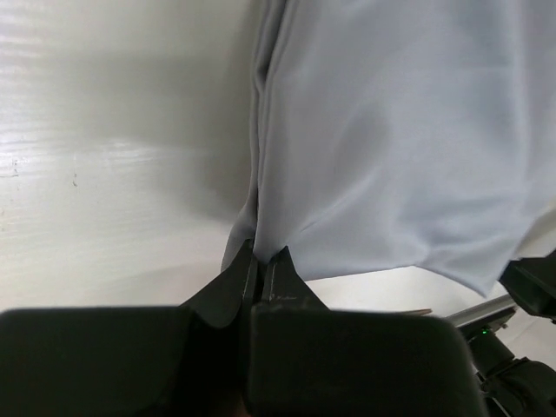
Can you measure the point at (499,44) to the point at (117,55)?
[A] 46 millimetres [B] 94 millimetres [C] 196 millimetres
[C] 196 millimetres
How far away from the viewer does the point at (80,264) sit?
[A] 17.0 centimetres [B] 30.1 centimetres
[A] 17.0 centimetres
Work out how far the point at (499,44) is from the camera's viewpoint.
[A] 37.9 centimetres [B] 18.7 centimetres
[B] 18.7 centimetres
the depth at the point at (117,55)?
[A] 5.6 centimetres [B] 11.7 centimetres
[B] 11.7 centimetres
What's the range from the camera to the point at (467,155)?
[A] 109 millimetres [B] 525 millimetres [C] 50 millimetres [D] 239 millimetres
[D] 239 millimetres
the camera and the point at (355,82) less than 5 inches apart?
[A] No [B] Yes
[A] No
